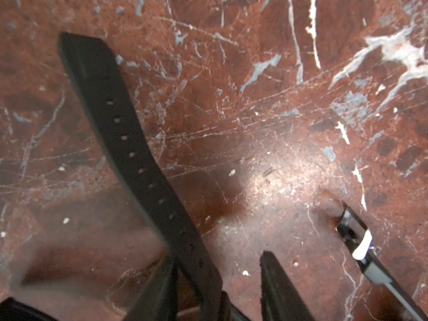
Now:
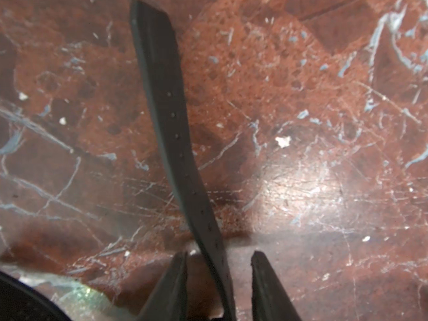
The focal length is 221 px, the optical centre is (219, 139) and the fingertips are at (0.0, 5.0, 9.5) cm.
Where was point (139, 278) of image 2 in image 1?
[24, 256]
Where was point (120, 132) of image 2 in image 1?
out of view
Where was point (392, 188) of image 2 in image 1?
[237, 116]
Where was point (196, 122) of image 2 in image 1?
[18, 90]
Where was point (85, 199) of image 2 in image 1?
out of view
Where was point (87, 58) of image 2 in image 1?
out of view
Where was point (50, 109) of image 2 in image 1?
out of view
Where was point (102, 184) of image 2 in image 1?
out of view
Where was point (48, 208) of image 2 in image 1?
out of view
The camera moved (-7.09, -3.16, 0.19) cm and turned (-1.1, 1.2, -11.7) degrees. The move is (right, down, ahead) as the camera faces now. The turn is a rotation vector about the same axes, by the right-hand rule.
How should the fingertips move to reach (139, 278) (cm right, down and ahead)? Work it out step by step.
In image 1: (24, 256)
Lens distortion: small
Without the rotation = (24, 256) rotated by (1.1, -1.2, 11.7) degrees = (-2, 210)
Disparity in x = -2 - 139 = -141 px
Pixels from centre = -2 - 219 = -221 px
Depth = (focal length * move right - pixels from centre * move ahead) / disparity = (221 * (-7.09) - (-221) * 0.19) / (-141) = (-1566.89 - (-41.99)) / (-141) = -1524.9 / (-141) = 10.8 cm
Right of the camera ~ -4.0 cm
Down from the camera ~ 6.3 cm
Offset = (right, down, depth) - fingertips = (-4.0, 6.3, 10.8) - (0.0, 5.0, 9.5) = (-4.0, 1.3, 1.3) cm
If I closed now, would that point be between the fingertips? no
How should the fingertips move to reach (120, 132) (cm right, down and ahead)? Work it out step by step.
In image 1: out of view, so can't triangulate
Depth ~ 8.7 cm
Right of the camera = (x - centre x) * depth / focal length = (120 - 219) * 8.7 / 221 = -3.9 cm
Down from the camera = (y - centre y) * depth / focal length = (132 - 139) * 8.7 / 221 = -0.3 cm
Offset = (right, down, depth) - fingertips = (-3.9, -0.3, 8.7) - (0.0, 5.0, 9.5) = (-3.9, -5.3, -0.8) cm
If I closed now, would that point be between the fingertips? no
